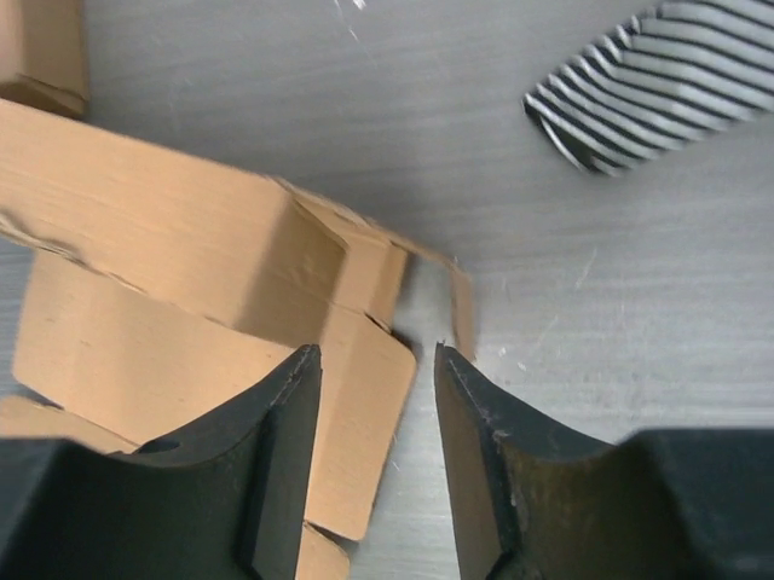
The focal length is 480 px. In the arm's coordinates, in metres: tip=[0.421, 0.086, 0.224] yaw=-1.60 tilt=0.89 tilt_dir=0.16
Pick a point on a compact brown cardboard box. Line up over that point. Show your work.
Compact brown cardboard box: at (184, 271)
Spot straight below the gripper: (443, 318)
Error right in the image ≈ -0.081 m
Error up in the image ≈ 0.028 m
Image right, in the arm's axes = (cos(yaw), sin(yaw)) = (cos(-1.60), sin(-1.60)) = (-0.029, -1.000)
Image up, in the arm's axes = (-sin(yaw), cos(yaw)) = (1.000, -0.029)
Move = error right × image right + error up × image up = -0.081 × (-0.029, -1.000) + 0.028 × (1.000, -0.029) = (0.030, 0.080) m
New position = tip + move = (0.421, 0.086) + (0.030, 0.080) = (0.451, 0.166) m
Distance to move = √(0.030² + 0.080²) = 0.085 m
Lined up before moving (within 0.02 m)? 0.085 ≥ 0.02, so no
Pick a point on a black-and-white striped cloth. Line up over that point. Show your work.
Black-and-white striped cloth: at (683, 71)
Spot straight below the gripper: (443, 318)
Error right in the image ≈ 0.145 m
Error up in the image ≈ 0.146 m
Image right, in the arm's axes = (cos(yaw), sin(yaw)) = (cos(-1.60), sin(-1.60)) = (-0.029, -1.000)
Image up, in the arm's axes = (-sin(yaw), cos(yaw)) = (1.000, -0.029)
Move = error right × image right + error up × image up = 0.145 × (-0.029, -1.000) + 0.146 × (1.000, -0.029) = (0.142, -0.149) m
New position = tip + move = (0.421, 0.086) + (0.142, -0.149) = (0.563, -0.063) m
Distance to move = √(0.142² + (-0.149)²) = 0.206 m
Lined up before moving (within 0.02 m)? 0.206 ≥ 0.02, so no
